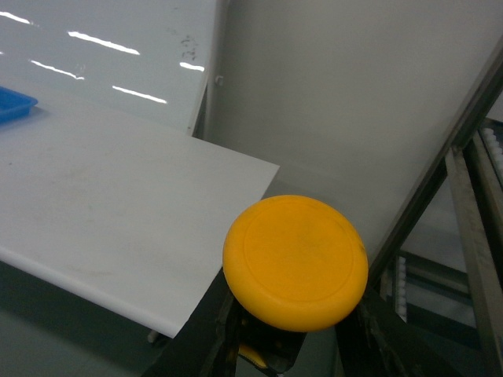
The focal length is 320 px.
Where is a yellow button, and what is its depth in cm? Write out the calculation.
Position in the image: (295, 265)
Endpoints: (223, 263), (367, 263)
Apparent size = 367 − 223 = 144 px
Actual size ≈ 3.5 cm
Distance from the camera = focal length × actual size / apparent size = 320 × 3.5 / 144 = 7.8 cm
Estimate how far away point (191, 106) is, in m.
0.83
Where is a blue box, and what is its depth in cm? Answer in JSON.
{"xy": [16, 105], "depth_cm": 76.4}
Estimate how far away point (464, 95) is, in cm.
89.4
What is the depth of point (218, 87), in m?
0.82
